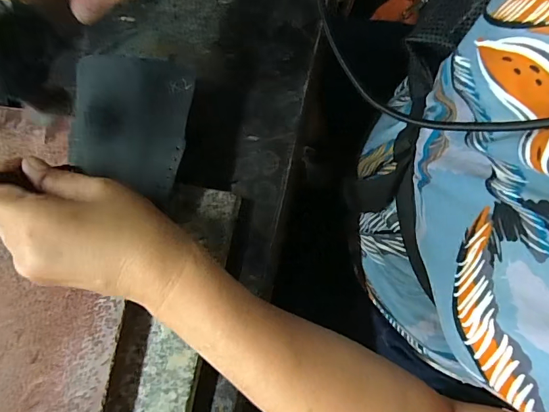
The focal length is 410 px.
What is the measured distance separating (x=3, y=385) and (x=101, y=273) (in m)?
0.128

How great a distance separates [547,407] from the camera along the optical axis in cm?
16.8

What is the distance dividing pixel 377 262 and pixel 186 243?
21.3 cm

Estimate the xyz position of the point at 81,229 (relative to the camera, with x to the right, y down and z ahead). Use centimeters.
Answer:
(-10.3, 1.3, 22.7)

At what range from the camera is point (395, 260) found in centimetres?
36.7

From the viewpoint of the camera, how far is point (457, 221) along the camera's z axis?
0.813 feet

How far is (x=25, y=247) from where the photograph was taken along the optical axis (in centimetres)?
22.3

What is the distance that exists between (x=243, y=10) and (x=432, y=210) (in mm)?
237

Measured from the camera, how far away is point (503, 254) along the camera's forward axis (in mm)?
203

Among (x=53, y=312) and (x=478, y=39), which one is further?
(x=53, y=312)

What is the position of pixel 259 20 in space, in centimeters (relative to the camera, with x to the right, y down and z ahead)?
(-1.3, -16.1, 35.7)

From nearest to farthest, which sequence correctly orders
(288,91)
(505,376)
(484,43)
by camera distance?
(505,376), (484,43), (288,91)

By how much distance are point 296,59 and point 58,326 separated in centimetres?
27.1

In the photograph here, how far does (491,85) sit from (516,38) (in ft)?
0.088

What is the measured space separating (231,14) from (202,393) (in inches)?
12.23

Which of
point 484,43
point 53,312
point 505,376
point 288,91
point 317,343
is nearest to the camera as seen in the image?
point 505,376

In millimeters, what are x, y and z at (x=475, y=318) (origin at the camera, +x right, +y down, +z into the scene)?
(102, 57, 201)

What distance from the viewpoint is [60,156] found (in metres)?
0.315

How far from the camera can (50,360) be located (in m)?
0.286

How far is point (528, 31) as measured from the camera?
19.3 cm

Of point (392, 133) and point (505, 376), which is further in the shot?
point (392, 133)

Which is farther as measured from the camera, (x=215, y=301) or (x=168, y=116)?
(x=168, y=116)

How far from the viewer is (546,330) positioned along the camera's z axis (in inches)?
6.50
